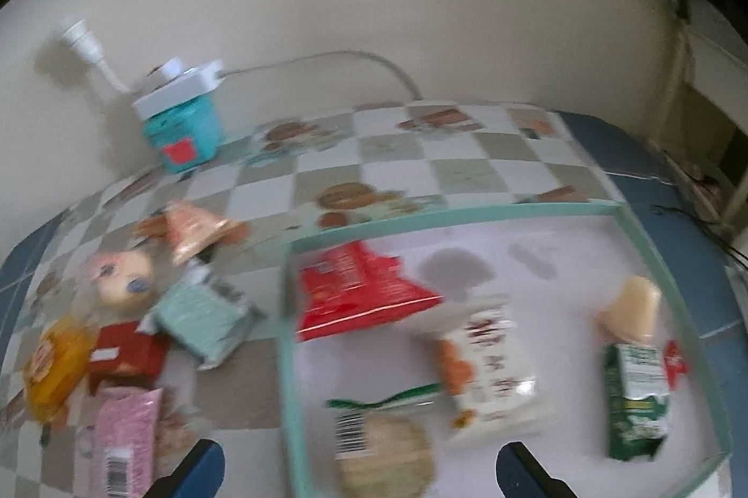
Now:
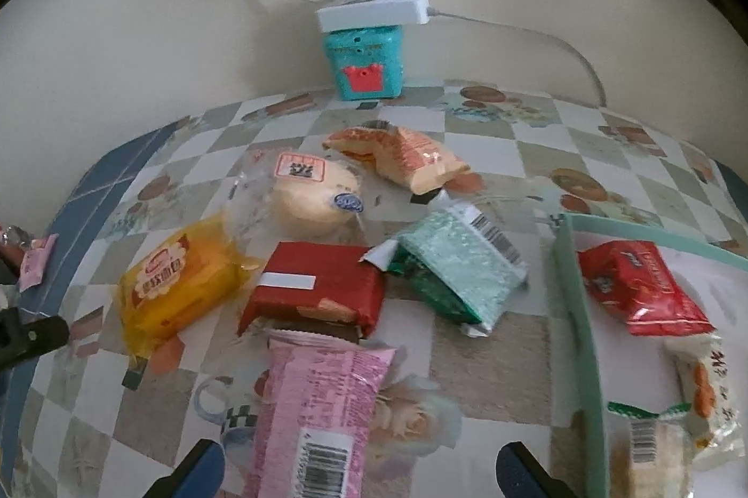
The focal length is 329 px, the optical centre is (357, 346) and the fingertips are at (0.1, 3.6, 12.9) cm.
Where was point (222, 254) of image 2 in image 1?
[74, 341]
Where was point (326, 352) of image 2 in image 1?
[118, 399]
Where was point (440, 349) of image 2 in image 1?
[203, 381]
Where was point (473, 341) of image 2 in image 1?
[221, 371]
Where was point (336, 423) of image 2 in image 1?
[120, 443]
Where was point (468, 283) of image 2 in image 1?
[194, 332]
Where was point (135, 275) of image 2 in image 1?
[31, 364]
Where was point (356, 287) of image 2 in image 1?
[138, 349]
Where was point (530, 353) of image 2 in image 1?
[263, 370]
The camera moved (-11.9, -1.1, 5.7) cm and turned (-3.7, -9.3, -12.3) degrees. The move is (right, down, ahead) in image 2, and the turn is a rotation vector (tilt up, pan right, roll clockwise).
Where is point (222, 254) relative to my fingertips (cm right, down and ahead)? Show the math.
In image 1: (74, 341)
Lens distortion: too large to triangulate
Depth ≈ 17.7 cm
Right of the camera ≈ -8.0 cm
Down from the camera ≈ -5.4 cm
Offset = (right, down, depth) - fingertips = (-8.0, -5.4, 17.7) - (0.1, 3.6, 12.9) = (-8.1, -9.0, 4.8) cm
Between the fingers? no
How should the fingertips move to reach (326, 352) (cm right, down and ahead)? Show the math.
In image 1: (118, 399)
Lens distortion: too large to triangulate
Depth ≈ 14.2 cm
Right of the camera = (x - centre x) × depth / focal length = (326 - 357) × 14.2 / 329 = -1.3 cm
Down from the camera = (y - centre y) × depth / focal length = (352 - 346) × 14.2 / 329 = 0.3 cm
Offset = (right, down, depth) - fingertips = (-1.3, 0.3, 14.2) - (0.1, 3.6, 12.9) = (-1.4, -3.3, 1.3) cm
Between the fingers? no
